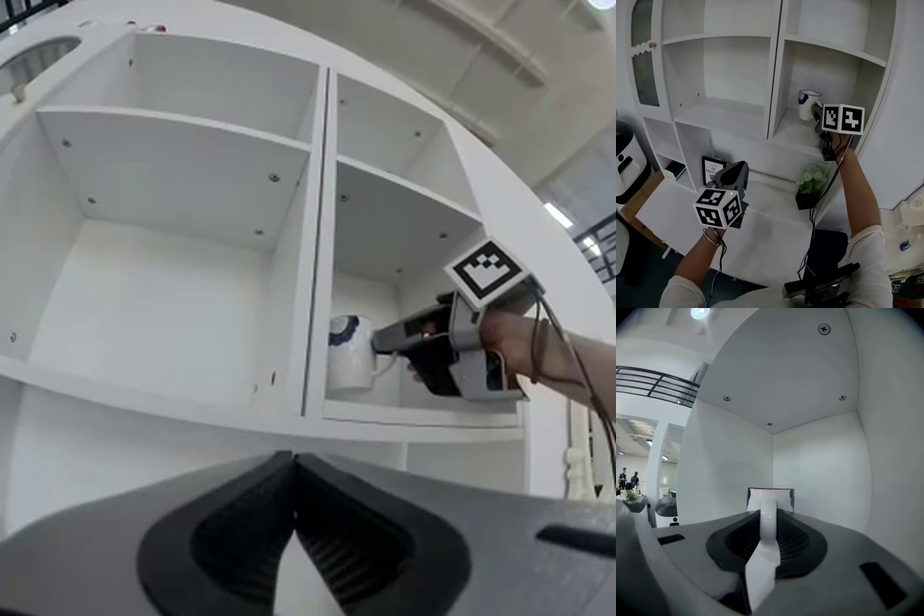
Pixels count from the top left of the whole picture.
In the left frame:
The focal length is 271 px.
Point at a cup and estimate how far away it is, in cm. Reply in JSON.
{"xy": [342, 357], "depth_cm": 33.5}
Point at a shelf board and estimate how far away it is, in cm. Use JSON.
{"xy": [409, 417], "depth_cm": 22.8}
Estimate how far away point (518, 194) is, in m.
1.077
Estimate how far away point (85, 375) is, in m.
0.373
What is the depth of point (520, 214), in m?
0.992
